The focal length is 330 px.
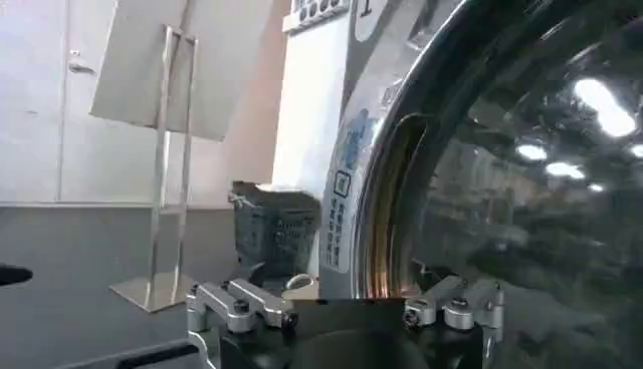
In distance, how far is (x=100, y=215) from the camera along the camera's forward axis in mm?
2780

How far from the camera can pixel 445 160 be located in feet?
0.99

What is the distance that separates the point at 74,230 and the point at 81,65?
1593mm

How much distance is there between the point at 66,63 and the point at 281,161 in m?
2.32

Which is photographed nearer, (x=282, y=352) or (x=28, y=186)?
(x=282, y=352)

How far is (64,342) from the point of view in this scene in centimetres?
96.3

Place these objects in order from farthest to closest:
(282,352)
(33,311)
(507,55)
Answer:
(33,311)
(507,55)
(282,352)

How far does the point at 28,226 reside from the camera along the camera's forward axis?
2.17m

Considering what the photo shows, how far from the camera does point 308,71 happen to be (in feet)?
6.17

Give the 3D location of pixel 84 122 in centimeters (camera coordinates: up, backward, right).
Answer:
(61.2, -295.4, -216.0)

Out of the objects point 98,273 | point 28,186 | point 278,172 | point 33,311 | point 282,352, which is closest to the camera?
point 282,352

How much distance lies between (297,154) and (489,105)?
1.66m

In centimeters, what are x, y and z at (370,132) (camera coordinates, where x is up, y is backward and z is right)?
(4.9, -28.1, 3.8)

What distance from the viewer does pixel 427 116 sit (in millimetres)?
284

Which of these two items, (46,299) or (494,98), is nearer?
(494,98)

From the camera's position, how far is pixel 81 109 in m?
2.93

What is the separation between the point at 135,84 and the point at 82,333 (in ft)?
2.83

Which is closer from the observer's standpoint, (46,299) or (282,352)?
(282,352)

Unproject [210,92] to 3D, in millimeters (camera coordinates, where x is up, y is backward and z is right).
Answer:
(437, -1475, -512)

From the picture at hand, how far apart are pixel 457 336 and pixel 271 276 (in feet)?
4.97

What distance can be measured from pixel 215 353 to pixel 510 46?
11.10 inches

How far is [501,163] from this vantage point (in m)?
0.28

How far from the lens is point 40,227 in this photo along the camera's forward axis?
217.7cm
